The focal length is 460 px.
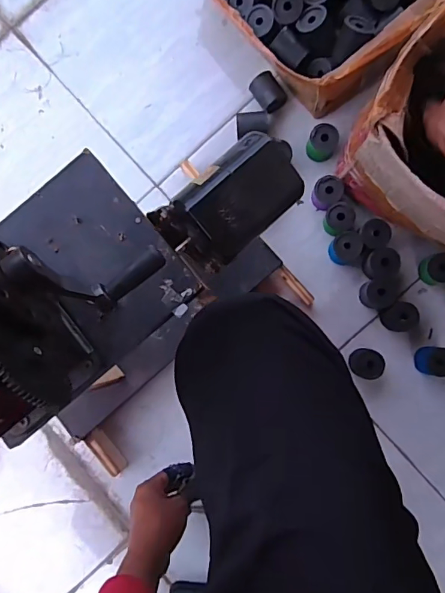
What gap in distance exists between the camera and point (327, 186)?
0.694 metres

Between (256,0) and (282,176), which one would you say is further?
(256,0)

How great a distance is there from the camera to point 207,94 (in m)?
0.770

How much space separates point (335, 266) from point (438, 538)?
0.421 m

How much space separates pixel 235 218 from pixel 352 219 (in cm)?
39.6

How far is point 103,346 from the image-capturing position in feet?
1.151

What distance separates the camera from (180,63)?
2.548 feet

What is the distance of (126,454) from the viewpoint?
729 mm

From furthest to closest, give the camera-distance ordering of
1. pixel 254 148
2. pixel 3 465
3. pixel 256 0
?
pixel 3 465 → pixel 256 0 → pixel 254 148

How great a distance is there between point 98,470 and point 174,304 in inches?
19.71

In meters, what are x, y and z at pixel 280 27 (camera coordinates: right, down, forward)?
(0.085, -0.391, 0.662)

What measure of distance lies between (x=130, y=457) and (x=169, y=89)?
613 millimetres

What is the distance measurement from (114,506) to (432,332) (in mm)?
566

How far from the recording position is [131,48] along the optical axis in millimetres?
780

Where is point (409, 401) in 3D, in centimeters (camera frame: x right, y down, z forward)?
(28.6, 16.0, 70.6)

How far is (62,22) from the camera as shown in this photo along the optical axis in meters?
0.801

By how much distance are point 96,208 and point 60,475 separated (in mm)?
541

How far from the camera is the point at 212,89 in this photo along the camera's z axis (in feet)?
2.537

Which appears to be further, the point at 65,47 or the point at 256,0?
the point at 65,47

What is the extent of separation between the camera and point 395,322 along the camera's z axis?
0.674 m

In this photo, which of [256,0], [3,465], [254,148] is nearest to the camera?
[254,148]

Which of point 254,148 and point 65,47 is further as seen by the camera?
point 65,47

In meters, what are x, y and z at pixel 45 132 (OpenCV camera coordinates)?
(-0.308, -0.285, 0.789)
